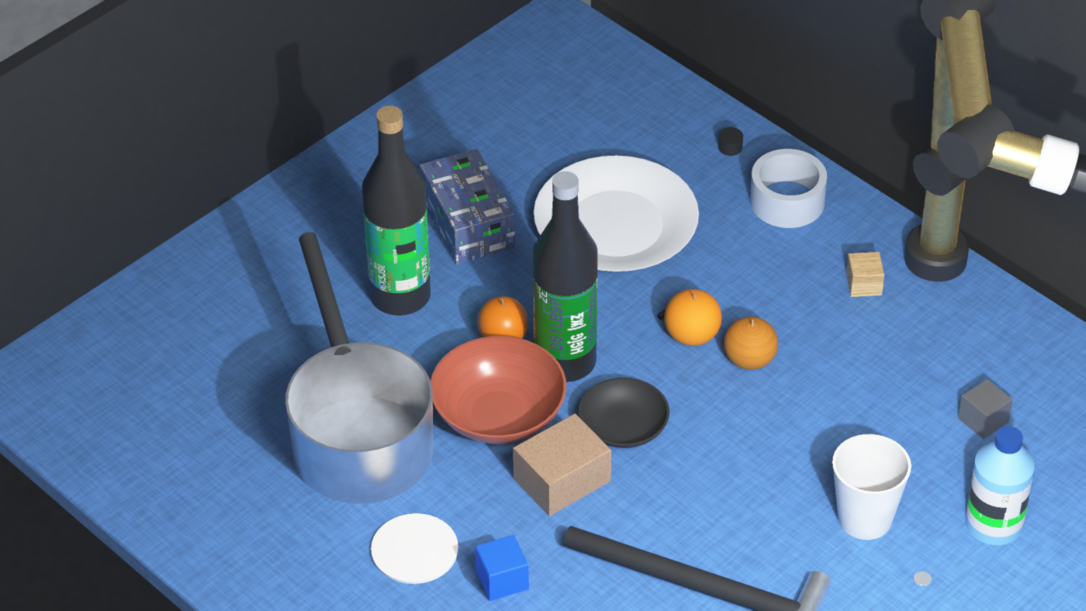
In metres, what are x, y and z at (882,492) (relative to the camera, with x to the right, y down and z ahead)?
(0.379, 0.209, 3.172)

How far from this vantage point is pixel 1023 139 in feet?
10.345

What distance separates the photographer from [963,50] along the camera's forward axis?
3210 mm

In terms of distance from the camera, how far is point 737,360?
340.5 centimetres

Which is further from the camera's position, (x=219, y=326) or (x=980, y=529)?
(x=219, y=326)

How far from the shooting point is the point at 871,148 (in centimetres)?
376.1

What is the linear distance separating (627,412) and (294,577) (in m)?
0.454

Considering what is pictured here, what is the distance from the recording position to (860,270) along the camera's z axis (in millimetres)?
3493

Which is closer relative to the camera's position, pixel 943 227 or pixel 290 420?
pixel 290 420

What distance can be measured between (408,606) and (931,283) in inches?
31.84

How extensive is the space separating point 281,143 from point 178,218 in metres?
0.174

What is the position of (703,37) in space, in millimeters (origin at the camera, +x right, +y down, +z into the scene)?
(220, -368, 3903)

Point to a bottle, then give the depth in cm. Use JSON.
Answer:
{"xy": [566, 284], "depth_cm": 329.8}

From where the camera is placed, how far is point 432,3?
3.740m

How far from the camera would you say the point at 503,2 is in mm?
3859

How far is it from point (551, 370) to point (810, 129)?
0.654m

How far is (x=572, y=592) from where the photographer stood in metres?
3.202

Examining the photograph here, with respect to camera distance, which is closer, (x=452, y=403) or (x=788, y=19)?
(x=452, y=403)
